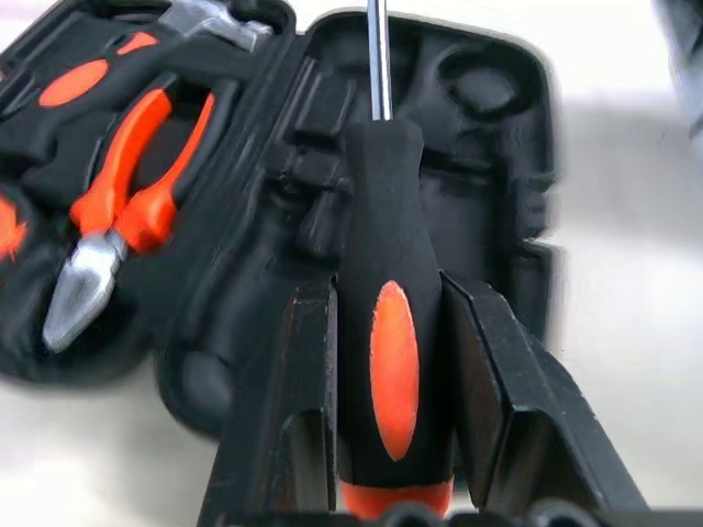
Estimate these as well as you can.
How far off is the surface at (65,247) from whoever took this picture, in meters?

0.173 meters

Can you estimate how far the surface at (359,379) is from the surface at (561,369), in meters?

0.031 meters

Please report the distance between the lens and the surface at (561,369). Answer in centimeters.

6.3 centimeters

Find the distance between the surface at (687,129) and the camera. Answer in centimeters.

25.4 centimeters

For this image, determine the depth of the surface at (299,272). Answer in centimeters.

17.9 centimeters

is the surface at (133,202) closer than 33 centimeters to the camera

yep

